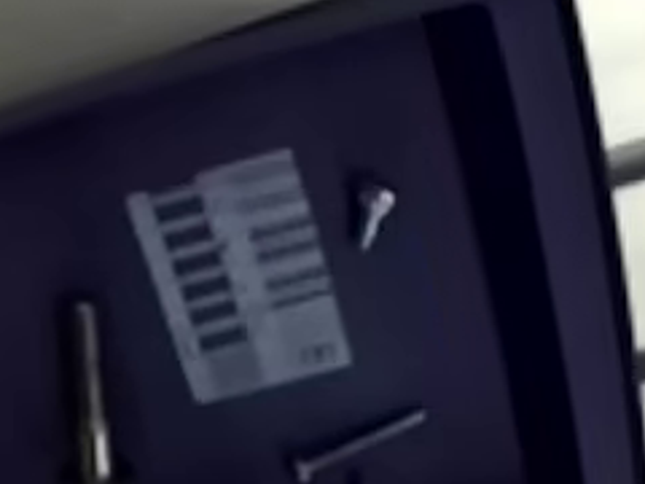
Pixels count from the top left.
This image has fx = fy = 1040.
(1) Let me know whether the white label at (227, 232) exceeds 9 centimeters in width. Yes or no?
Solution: no
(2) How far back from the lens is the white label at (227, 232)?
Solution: I'd say 0.212 meters.
